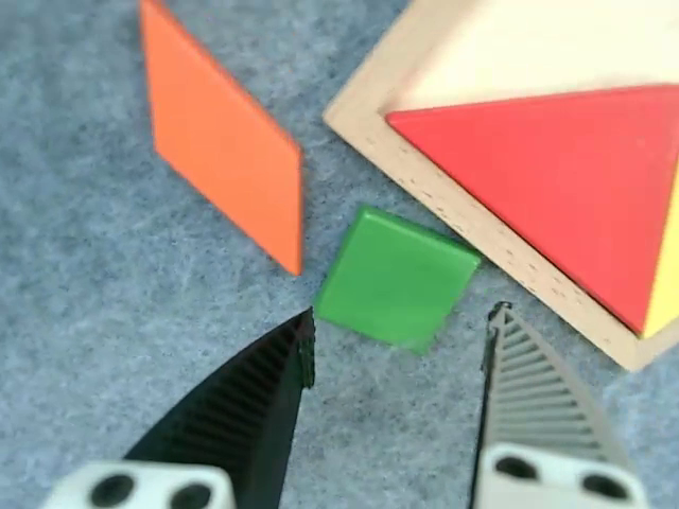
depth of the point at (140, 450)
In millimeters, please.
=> roughly 80mm
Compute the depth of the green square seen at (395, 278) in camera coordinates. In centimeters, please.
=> roughly 13.3cm
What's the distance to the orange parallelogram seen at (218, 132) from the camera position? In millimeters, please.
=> roughly 115mm
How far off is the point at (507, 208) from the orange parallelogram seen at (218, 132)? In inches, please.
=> roughly 2.9in
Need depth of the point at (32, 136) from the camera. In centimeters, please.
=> roughly 12.5cm
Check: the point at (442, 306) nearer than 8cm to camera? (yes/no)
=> no
